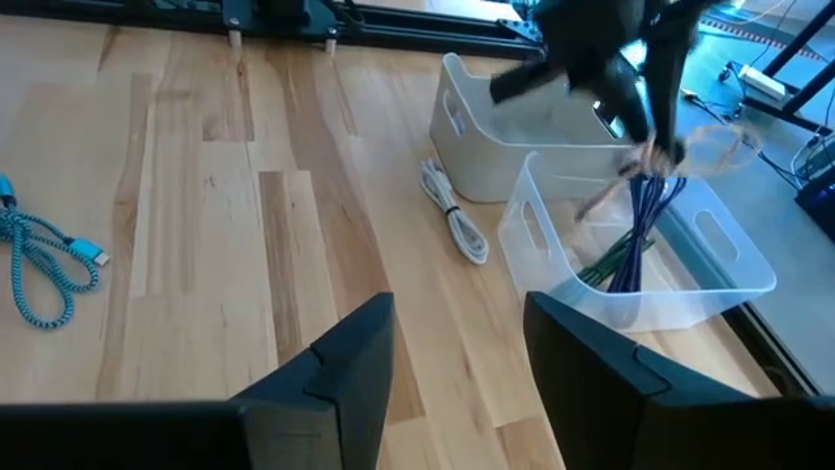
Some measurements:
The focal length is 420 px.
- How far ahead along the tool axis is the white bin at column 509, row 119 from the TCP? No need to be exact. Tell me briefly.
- Approximately 43 centimetres.
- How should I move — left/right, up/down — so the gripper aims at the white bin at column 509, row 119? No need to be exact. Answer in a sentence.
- It needs 9 centimetres right and 1 centimetre up.
